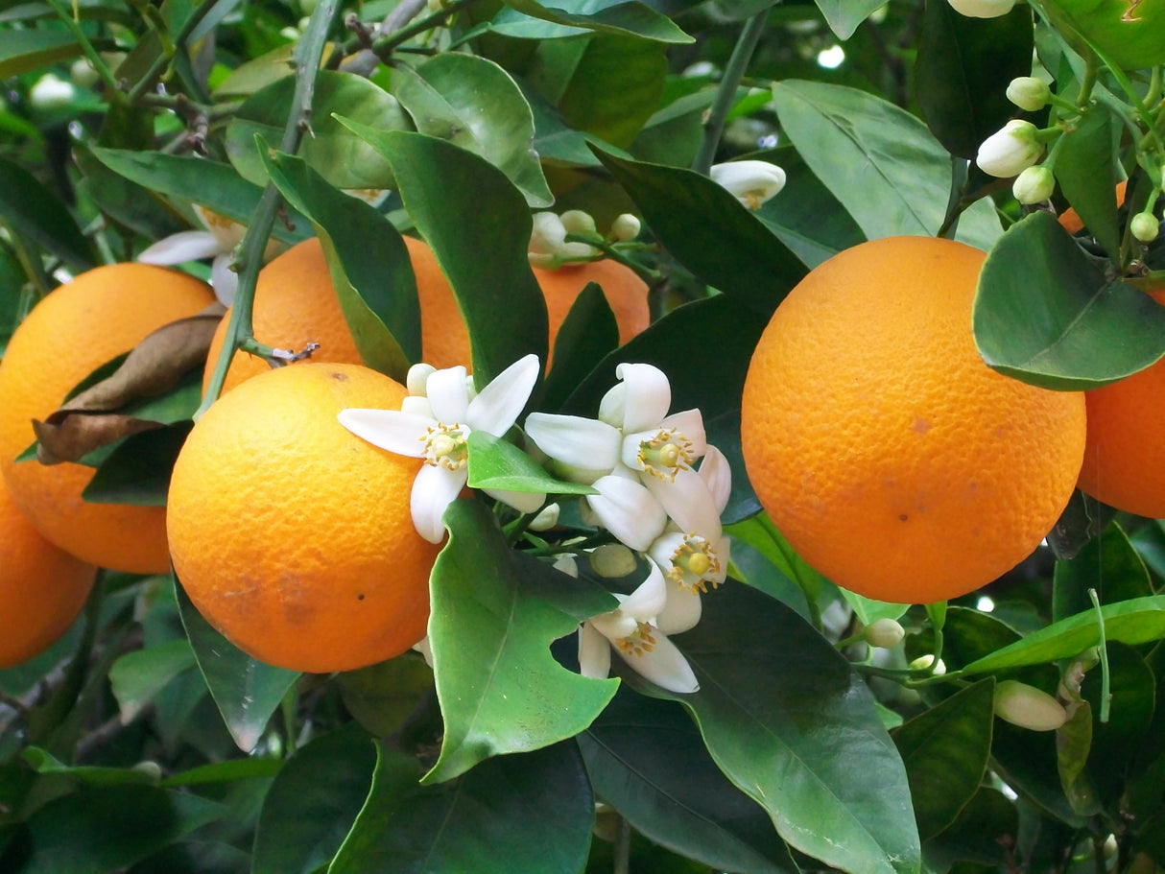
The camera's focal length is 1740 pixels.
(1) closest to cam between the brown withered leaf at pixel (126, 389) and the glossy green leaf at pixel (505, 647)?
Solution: glossy green leaf
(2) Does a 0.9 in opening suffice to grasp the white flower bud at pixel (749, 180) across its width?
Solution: yep
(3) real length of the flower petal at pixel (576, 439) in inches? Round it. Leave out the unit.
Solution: 1
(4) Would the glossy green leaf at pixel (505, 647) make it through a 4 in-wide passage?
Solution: yep
